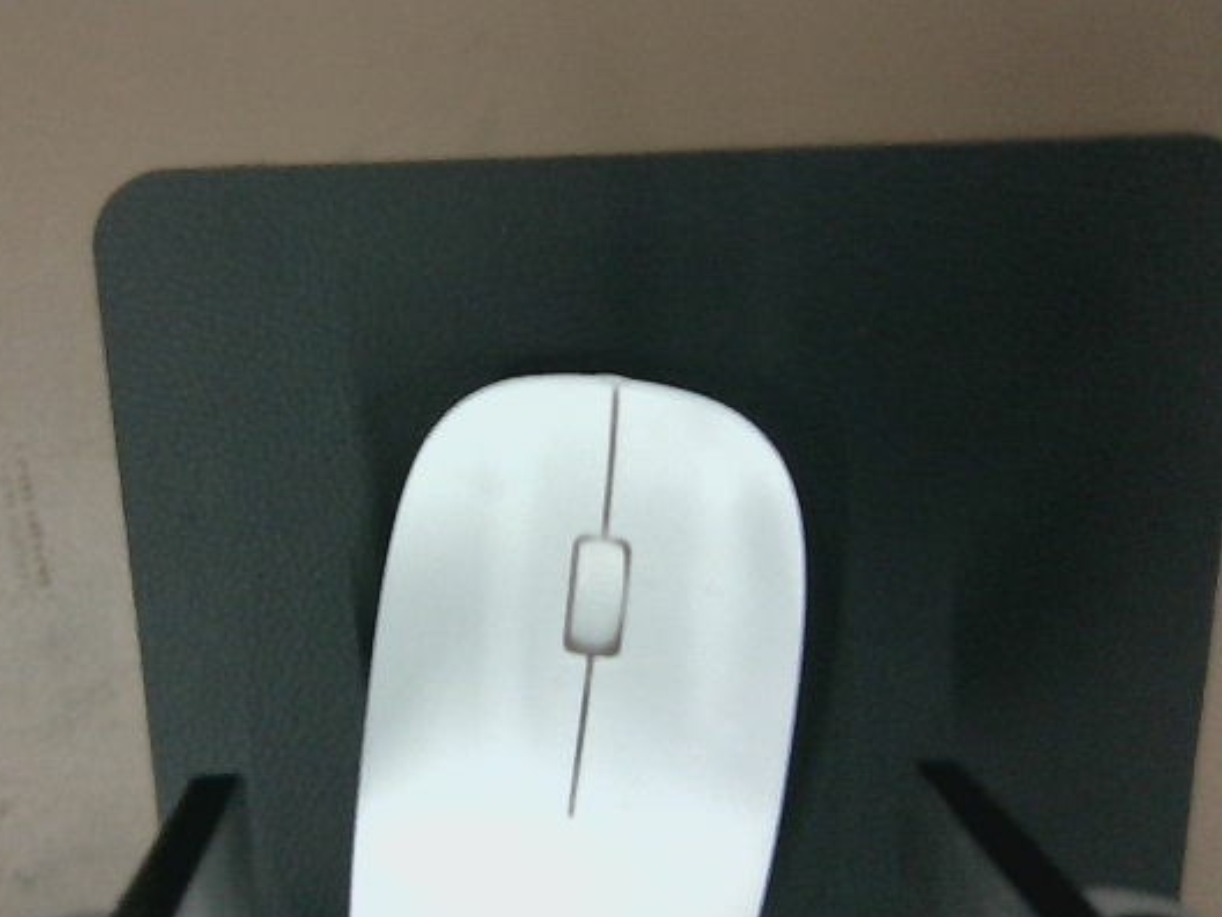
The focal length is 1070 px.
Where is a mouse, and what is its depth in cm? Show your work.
Location: (589, 649)
Edges: (374, 658), (798, 695)
Size in the image = √((798 - 374)² + (695 - 658)²) = 426 px
Real size ≈ 5.7 cm
Depth = focal length × real size / size in the image = 1070 × 5.7 / 426 = 14.3 cm
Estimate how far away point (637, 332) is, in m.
0.155
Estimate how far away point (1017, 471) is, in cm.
15.8
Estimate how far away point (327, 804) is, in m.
0.172
